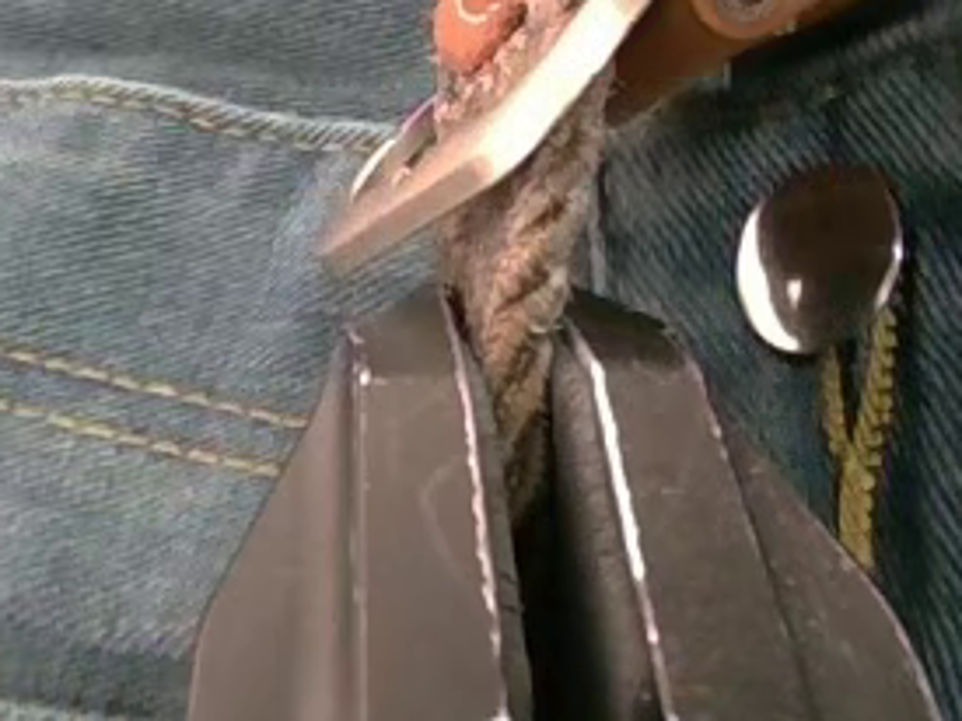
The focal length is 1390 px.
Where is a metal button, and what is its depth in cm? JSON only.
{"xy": [820, 246], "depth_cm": 10.8}
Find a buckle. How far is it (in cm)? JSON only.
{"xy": [456, 173], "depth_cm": 8.6}
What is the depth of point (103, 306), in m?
0.14
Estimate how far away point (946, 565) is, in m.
0.10
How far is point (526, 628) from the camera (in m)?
0.07
